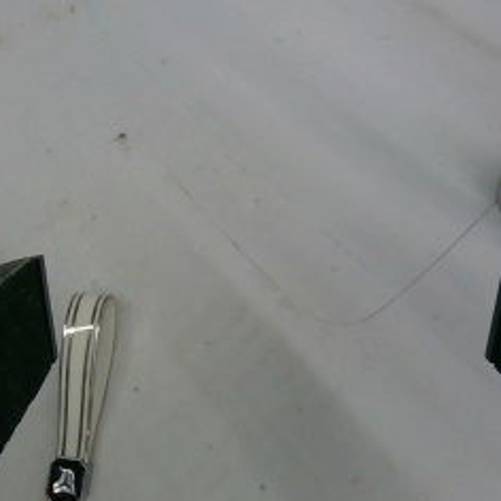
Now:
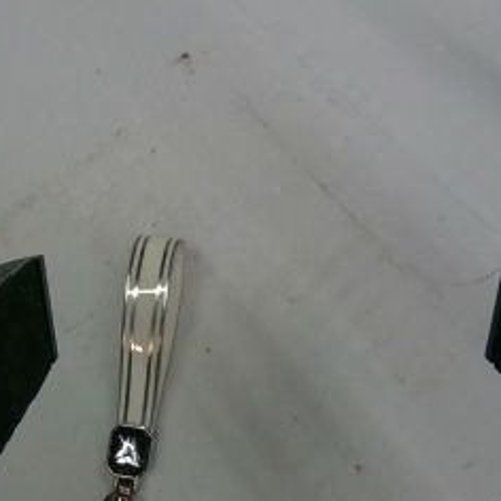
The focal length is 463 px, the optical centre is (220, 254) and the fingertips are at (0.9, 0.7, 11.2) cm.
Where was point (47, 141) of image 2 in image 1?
[5, 212]
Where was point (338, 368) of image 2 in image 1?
[246, 400]
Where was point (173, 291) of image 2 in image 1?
[104, 336]
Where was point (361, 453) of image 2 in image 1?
[265, 474]
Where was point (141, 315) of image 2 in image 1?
[75, 351]
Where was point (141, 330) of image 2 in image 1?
[75, 366]
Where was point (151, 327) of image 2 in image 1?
[84, 363]
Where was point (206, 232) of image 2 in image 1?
[137, 287]
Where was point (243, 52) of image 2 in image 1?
[170, 130]
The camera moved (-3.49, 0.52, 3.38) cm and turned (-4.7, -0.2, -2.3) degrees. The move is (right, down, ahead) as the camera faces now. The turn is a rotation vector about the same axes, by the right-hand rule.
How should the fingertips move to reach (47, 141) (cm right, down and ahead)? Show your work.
In image 1: (5, 212)
Lens distortion: small
Corrected for the turn = (5, 212) rotated by (4.7, 0.2, 2.3) degrees = (7, 165)
Parallax in x = 7 − 47 = -40 px
Pixels from centre = 7 − 220 = -213 px
Depth = (focal length × move right − pixels from centre × move ahead) ÷ parallax = (463 × (-3.49) − (-213) × 3.38) ÷ (-40) = (-1615.87 − (-719.94)) ÷ (-40) = -895.93 ÷ (-40) = 22.4 cm
Right of the camera = (x − centre x) × depth ÷ focal length = (47 − 220) × 22.4 ÷ 463 = -8.4 cm
Down from the camera = (y − centre y) × depth ÷ focal length = (141 − 254) × 22.4 ÷ 463 = -5.5 cm
From the fingertips = (right, down, depth) − fingertips = (-8.4, -5.5, 22.4) − (0.9, 0.7, 11.2) = (-9.3, -6.2, 11.2) cm
Is that point where the fingertips would close? no
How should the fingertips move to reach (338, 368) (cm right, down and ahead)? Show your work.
In image 1: (246, 400)
Lens distortion: small
Corrected for the turn = (246, 400) rotated by (4.7, 0.2, 2.3) degrees = (242, 360)
Parallax in x = 242 − 338 = -96 px
Pixels from centre = 242 − 220 = 22 px
Depth = (focal length × move right − pixels from centre × move ahead) ÷ parallax = (463 × (-3.49) − 22 × 3.38) ÷ (-96) = (-1615.87 − 74.36) ÷ (-96) = -1690.23 ÷ (-96) = 17.6 cm
Right of the camera = (x − centre x) × depth ÷ focal length = (338 − 220) × 17.6 ÷ 463 = 4.5 cm
Down from the camera = (y − centre y) × depth ÷ focal length = (368 − 254) × 17.6 ÷ 463 = 4.3 cm
From the fingertips = (right, down, depth) − fingertips = (4.5, 4.3, 17.6) − (0.9, 0.7, 11.2) = (3.6, 3.6, 6.4) cm
Is that point where the fingertips would close? no
